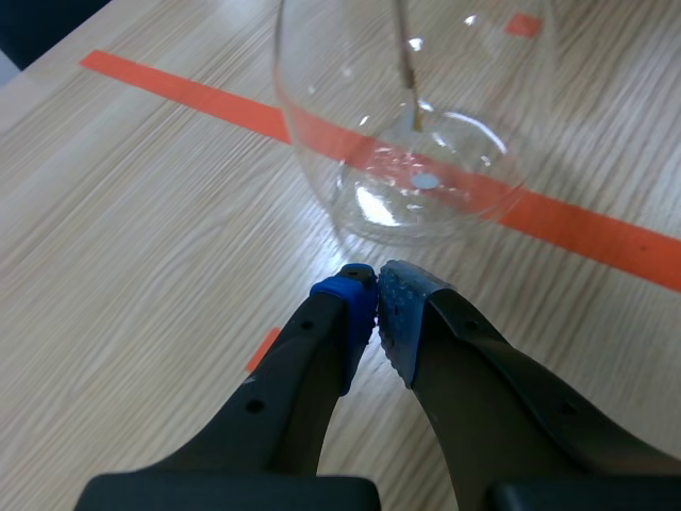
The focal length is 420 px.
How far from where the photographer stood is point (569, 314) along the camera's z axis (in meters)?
0.139

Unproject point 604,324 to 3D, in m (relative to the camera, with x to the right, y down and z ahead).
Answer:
(0.085, 0.019, 0.135)

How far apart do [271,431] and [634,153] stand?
0.175 meters

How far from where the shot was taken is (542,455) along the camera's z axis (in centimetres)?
6.4

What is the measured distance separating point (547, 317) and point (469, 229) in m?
0.045

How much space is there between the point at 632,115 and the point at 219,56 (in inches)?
9.77

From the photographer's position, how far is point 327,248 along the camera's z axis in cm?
17.9

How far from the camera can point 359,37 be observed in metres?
0.253

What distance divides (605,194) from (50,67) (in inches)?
16.63

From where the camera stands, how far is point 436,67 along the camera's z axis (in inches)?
8.66

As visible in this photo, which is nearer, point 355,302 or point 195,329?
point 355,302

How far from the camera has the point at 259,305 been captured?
17.4 cm

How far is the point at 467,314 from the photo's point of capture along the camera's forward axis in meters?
0.095

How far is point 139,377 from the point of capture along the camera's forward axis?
0.563ft

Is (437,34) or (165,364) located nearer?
(165,364)

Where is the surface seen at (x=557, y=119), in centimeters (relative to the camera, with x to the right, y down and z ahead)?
(9.3, -6.3, 18.2)

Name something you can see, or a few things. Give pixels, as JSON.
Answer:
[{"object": "thin rod", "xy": [404, 59]}]

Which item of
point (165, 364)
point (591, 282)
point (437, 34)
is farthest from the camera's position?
point (437, 34)
